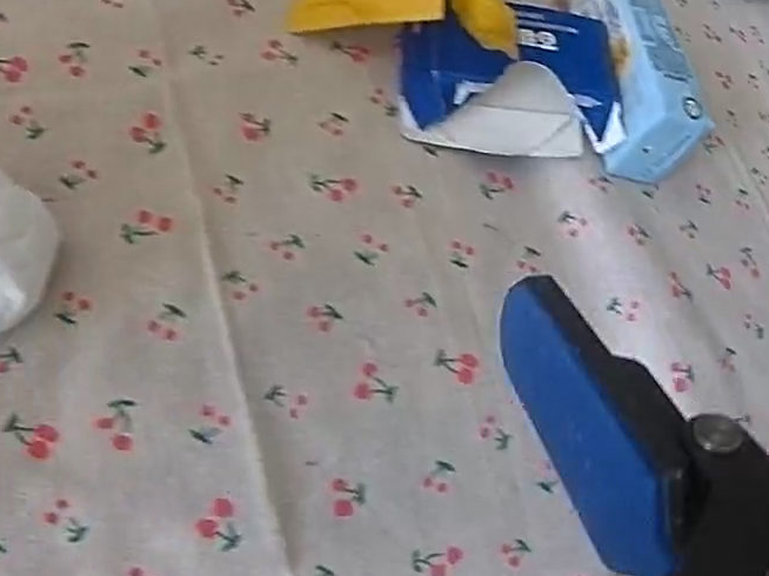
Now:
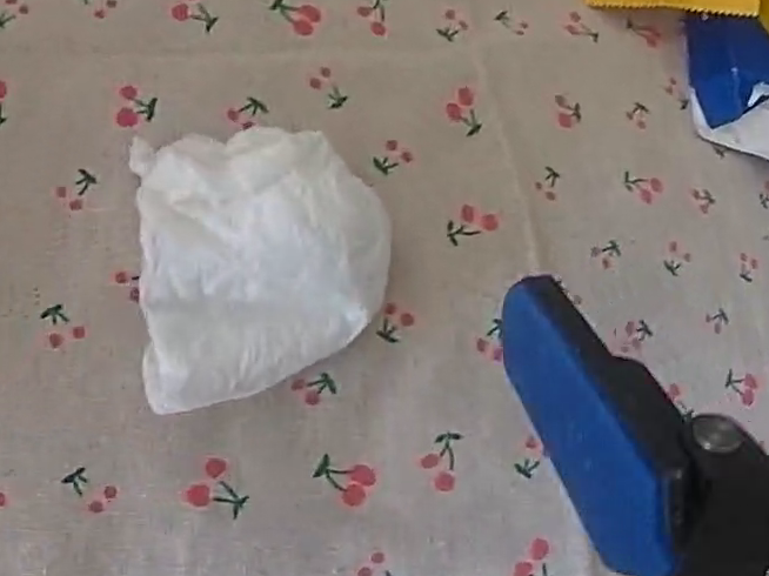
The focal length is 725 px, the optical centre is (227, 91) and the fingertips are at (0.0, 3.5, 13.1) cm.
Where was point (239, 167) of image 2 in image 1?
out of view
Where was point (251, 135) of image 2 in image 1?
out of view
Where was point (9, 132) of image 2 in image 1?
out of view
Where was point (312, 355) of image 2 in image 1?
out of view
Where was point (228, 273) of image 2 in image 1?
out of view
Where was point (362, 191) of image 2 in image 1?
[24, 197]
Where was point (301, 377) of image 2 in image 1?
out of view
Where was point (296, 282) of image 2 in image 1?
out of view
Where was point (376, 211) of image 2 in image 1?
[35, 212]
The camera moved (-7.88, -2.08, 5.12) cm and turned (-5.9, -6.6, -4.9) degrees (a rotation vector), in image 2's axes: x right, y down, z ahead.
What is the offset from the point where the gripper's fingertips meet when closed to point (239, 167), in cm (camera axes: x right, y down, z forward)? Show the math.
In image 1: out of view, so can't triangulate
Estimated depth ≈ 17.2 cm
Right of the camera = (x - centre x) · depth / focal length = (239 - 227) · 17.2 / 725 = 0.3 cm
Down from the camera = (y - centre y) · depth / focal length = (167 - 91) · 17.2 / 725 = 1.8 cm
From the fingertips = (right, down, depth) - fingertips = (0.3, 1.8, 17.2) - (0.0, 3.5, 13.1) = (0.3, -1.7, 4.1) cm
Between the fingers? no
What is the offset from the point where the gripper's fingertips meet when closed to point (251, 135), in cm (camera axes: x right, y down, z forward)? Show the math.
In image 1: out of view, so can't triangulate
Estimated depth ≈ 17.8 cm
Right of the camera = (x - centre x) · depth / focal length = (251 - 227) · 17.8 / 725 = 0.6 cm
Down from the camera = (y - centre y) · depth / focal length = (135 - 91) · 17.8 / 725 = 1.1 cm
From the fingertips = (right, down, depth) - fingertips = (0.6, 1.1, 17.8) - (0.0, 3.5, 13.1) = (0.6, -2.4, 4.7) cm
Between the fingers? no
